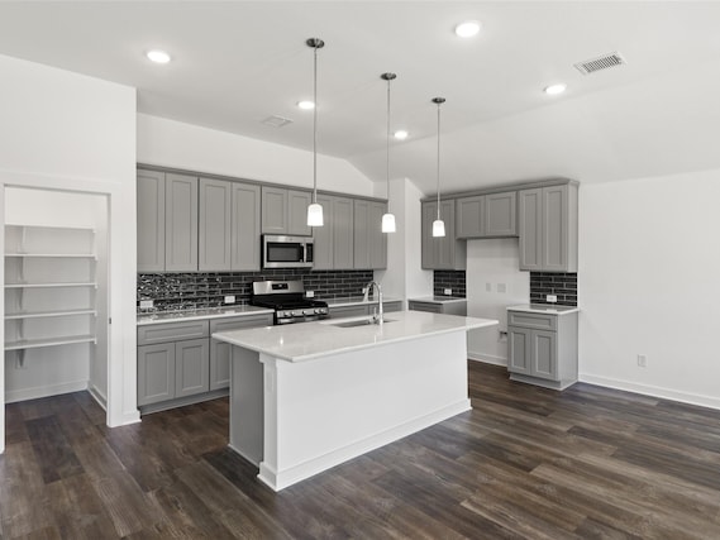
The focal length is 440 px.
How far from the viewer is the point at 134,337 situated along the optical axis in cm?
403

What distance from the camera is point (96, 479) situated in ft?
9.73

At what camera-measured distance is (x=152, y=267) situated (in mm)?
4440

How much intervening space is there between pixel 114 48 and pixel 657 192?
517 centimetres

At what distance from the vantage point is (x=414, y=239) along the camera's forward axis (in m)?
6.67

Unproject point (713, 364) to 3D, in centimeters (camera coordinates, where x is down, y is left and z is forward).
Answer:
(94, -349, 435)

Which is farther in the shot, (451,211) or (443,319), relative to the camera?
(451,211)

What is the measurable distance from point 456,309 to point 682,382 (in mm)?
2758

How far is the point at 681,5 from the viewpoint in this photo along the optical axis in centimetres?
258

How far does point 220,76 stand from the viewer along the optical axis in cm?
369

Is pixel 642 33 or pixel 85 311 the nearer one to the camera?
pixel 642 33

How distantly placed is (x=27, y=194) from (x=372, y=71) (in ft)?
12.2

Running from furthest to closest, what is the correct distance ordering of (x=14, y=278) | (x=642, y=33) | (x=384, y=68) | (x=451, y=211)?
(x=451, y=211) > (x=14, y=278) > (x=384, y=68) > (x=642, y=33)

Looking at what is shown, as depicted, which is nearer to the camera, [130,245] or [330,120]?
[130,245]

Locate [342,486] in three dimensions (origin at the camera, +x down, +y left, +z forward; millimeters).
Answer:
(1402, 114, 2876)

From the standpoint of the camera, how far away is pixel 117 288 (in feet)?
12.9

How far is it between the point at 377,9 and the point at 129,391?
3.67m

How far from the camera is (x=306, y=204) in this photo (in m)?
5.69

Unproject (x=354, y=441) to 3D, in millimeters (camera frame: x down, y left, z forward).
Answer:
(1286, 37, 3317)

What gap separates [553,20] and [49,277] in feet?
16.8

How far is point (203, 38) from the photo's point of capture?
10.0 feet

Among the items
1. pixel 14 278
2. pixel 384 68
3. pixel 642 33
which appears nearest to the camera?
pixel 642 33

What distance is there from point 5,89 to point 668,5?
4.54 meters
